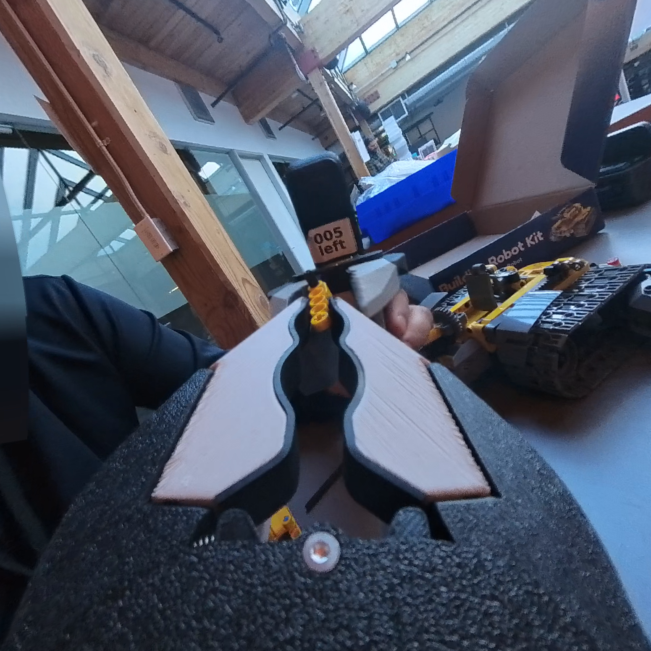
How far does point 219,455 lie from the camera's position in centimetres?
7.0

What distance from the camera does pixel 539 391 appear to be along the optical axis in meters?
0.247

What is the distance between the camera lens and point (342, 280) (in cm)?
24.7

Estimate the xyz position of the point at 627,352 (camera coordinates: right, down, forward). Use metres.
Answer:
(0.210, 0.020, 0.238)

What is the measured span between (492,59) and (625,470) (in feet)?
2.270

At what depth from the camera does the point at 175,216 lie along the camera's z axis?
1020mm

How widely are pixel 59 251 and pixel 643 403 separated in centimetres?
287.4

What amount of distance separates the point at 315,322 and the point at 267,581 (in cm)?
9.1

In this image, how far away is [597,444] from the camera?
0.624 feet

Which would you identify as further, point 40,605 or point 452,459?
point 452,459

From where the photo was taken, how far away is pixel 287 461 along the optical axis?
0.230 ft

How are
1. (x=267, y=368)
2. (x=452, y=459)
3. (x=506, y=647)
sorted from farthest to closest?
(x=267, y=368)
(x=452, y=459)
(x=506, y=647)

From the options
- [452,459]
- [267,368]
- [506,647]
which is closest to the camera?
[506,647]

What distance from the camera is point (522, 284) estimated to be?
0.931 ft

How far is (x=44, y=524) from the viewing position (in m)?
0.296

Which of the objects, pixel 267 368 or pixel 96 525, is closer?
pixel 96 525

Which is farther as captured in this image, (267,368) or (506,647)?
(267,368)

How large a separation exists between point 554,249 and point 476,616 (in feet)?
1.597

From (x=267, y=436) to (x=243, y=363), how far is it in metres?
0.029

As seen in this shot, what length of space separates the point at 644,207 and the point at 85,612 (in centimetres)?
60.6

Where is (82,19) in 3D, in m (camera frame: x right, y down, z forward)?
(-0.692, -0.863, 0.982)

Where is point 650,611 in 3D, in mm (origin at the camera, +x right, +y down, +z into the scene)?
(120, 106, 123)

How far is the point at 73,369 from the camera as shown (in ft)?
1.195
